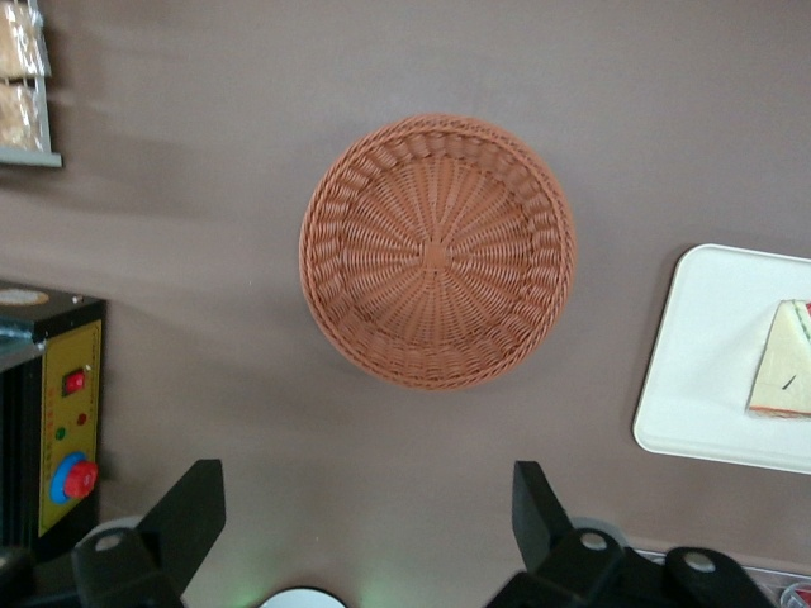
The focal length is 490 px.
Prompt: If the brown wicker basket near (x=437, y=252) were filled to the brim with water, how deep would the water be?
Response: 4 cm.

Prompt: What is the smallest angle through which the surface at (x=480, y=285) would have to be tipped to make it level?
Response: 0°.

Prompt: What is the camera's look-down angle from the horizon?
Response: 78°.

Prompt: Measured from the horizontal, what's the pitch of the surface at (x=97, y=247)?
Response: 0°.

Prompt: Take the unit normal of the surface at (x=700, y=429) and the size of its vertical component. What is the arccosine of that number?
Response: 0°.

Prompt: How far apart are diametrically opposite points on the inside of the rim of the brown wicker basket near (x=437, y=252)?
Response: 27 cm.

